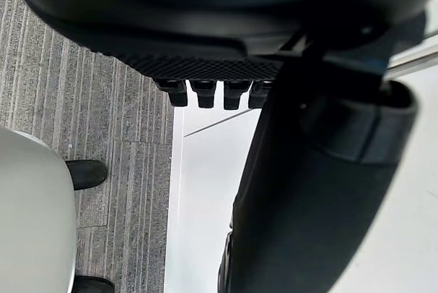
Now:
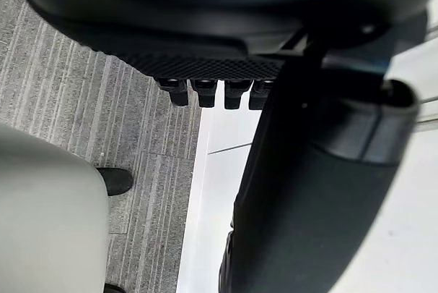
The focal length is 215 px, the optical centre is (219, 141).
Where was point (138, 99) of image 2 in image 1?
[104, 84]
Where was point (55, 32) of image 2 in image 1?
[3, 17]
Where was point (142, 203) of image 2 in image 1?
[120, 193]
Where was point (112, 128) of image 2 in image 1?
[78, 117]
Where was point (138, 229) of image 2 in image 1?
[119, 220]
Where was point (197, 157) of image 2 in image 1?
[174, 141]
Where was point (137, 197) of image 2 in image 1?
[114, 187]
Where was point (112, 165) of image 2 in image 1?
[82, 157]
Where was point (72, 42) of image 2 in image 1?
[24, 26]
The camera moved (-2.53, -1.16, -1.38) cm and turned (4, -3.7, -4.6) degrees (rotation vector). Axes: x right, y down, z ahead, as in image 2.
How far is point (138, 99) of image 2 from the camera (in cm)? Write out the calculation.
In image 1: (104, 84)
Lens distortion: small
Without the rotation = (104, 84) rotated by (-4, 3.7, 4.6) degrees = (127, 93)
Shift in x = 127 - 138 = -11 px
Pixels from centre = 127 - 219 = -92 px
Depth = (focal length * move right - pixels from centre * move ahead) / shift = (215 * (-2.53) - (-92) * (-1.38)) / (-11) = (-543.95 - 126.96) / (-11) = -670.91 / (-11) = 61.0 cm
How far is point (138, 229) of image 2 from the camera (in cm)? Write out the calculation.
In image 1: (119, 220)
Lens distortion: small
Without the rotation = (119, 220) rotated by (-4, 3.7, 4.6) degrees = (126, 227)
Shift in x = 126 - 138 = -12 px
Pixels from centre = 126 - 219 = -93 px
Depth = (focal length * move right - pixels from centre * move ahead) / shift = (215 * (-2.53) - (-93) * (-1.38)) / (-12) = (-543.95 - 128.34) / (-12) = -672.29 / (-12) = 56.0 cm
